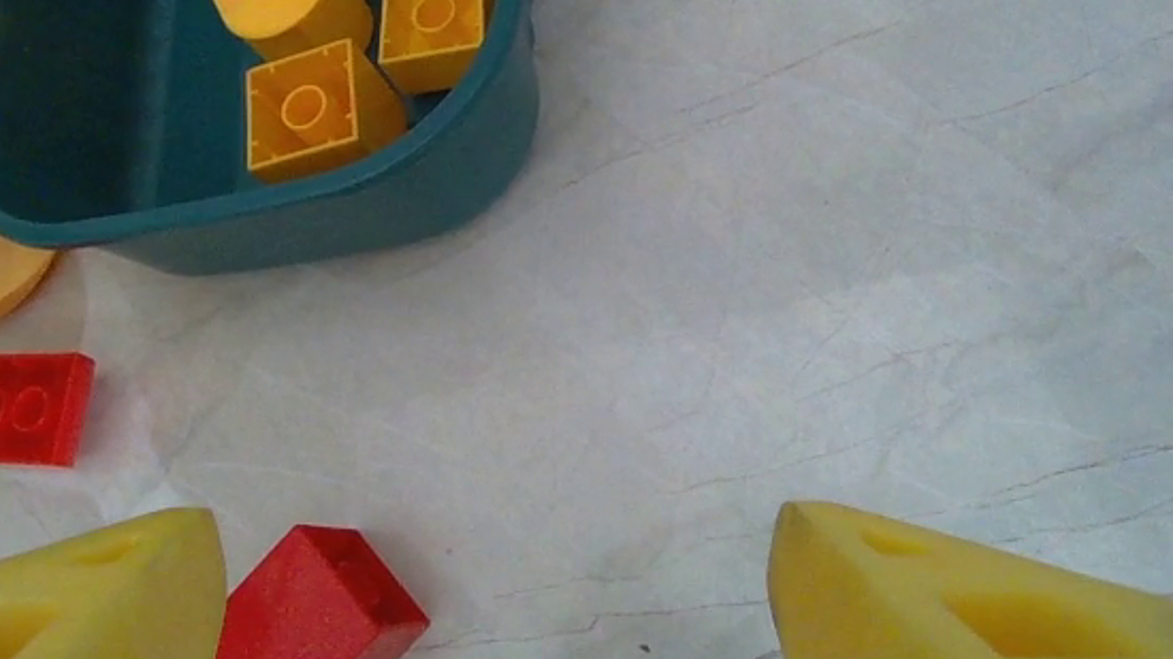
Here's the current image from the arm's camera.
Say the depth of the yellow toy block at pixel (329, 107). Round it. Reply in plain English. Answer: About 22 cm from the camera.
